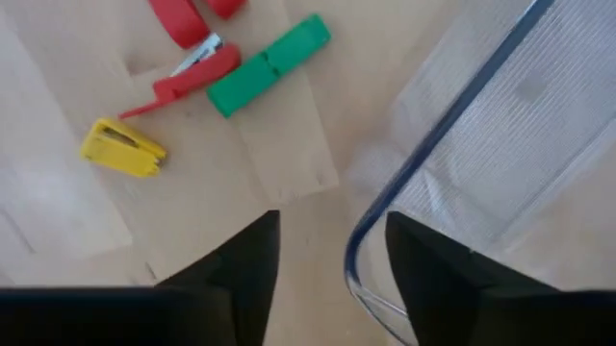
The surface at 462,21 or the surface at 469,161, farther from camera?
the surface at 469,161
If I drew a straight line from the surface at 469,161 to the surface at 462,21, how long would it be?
9 cm
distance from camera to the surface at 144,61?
17 cm
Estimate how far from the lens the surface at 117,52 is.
17 cm
